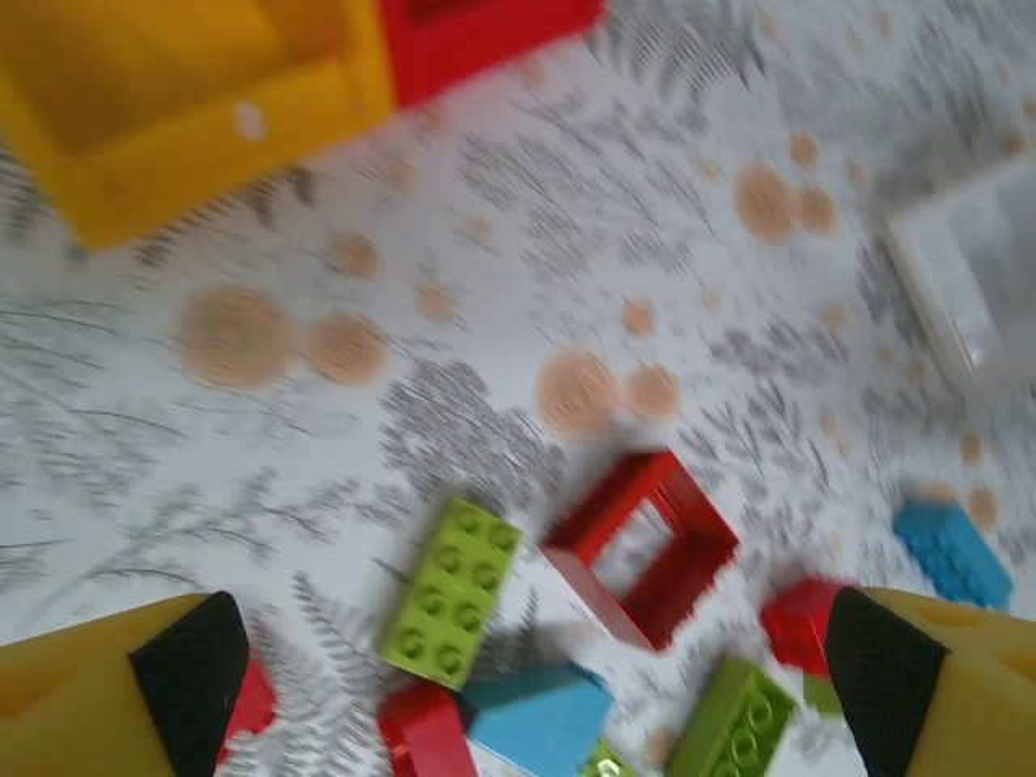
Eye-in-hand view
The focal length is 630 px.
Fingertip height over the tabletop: 16.5 cm.
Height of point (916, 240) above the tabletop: 3.3 cm.
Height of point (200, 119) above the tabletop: 4.7 cm.
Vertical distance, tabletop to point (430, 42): 4.8 cm.
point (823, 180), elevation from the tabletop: 0.0 cm.
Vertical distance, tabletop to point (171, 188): 3.2 cm.
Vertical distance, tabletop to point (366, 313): 0.0 cm.
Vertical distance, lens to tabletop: 25.4 cm.
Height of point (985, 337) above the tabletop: 4.3 cm.
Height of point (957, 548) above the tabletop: 3.0 cm.
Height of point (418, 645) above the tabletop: 2.0 cm.
